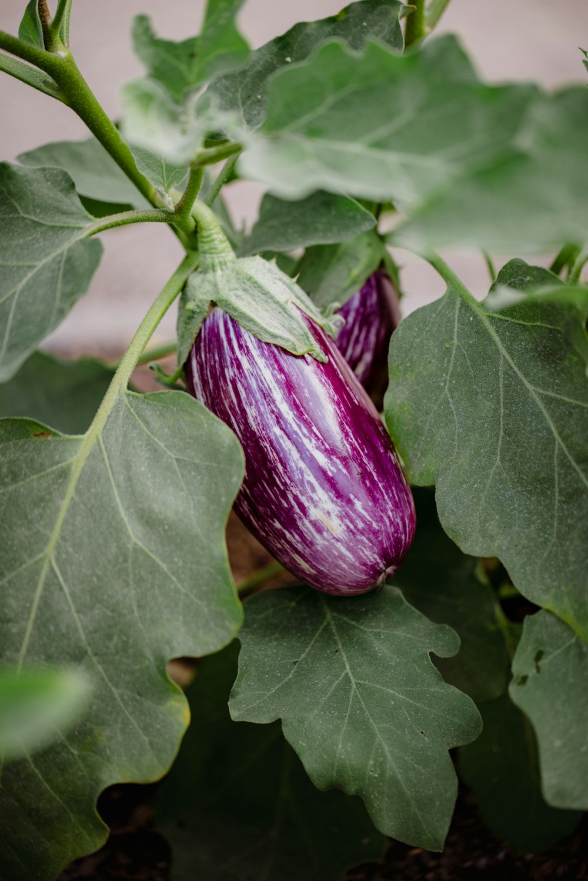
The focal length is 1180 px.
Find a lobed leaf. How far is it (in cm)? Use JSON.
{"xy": [379, 123], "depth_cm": 37.9}
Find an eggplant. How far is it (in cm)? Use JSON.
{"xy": [307, 455], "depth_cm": 48.7}
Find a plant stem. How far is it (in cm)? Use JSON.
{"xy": [128, 220], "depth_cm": 50.6}
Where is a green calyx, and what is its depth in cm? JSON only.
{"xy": [251, 304], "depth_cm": 50.0}
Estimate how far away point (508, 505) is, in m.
0.487
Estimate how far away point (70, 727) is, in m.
0.466
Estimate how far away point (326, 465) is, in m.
0.489
